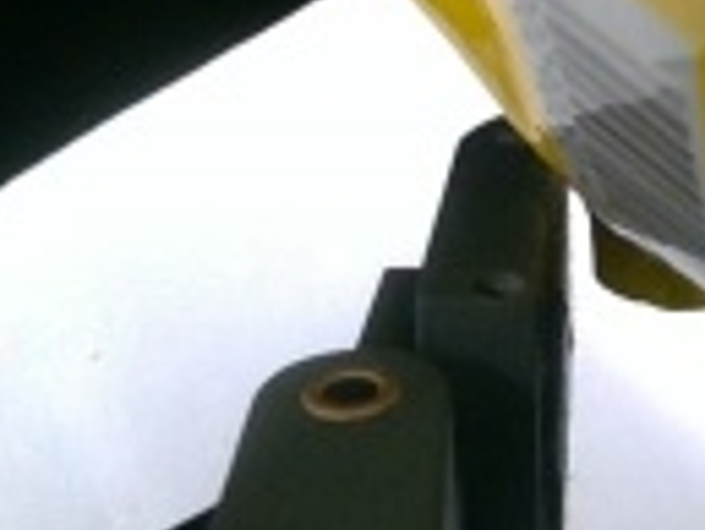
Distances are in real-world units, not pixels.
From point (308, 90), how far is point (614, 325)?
140 millimetres

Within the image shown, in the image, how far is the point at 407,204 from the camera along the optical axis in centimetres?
32.1

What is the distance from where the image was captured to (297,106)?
1.203ft

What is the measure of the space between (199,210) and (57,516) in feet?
0.30

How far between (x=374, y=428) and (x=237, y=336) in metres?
0.24

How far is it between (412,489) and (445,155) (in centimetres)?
26.5

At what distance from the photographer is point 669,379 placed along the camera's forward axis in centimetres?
25.5

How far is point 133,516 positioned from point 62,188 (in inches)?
5.02

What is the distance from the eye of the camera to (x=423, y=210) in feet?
1.04

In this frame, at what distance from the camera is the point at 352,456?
7.1 cm

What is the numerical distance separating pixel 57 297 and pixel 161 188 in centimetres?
4.2

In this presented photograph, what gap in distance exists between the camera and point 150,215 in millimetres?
360

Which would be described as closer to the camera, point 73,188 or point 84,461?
point 84,461

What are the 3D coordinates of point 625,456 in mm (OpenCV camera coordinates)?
(57, 40, 248)

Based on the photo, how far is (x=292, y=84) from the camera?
0.37 m

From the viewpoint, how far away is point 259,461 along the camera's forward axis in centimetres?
7.1

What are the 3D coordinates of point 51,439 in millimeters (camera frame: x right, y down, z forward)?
(-72, 42, 320)

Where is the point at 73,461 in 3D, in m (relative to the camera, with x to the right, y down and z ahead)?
(-0.065, 0.046, 0.311)

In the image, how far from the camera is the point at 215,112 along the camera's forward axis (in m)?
0.38
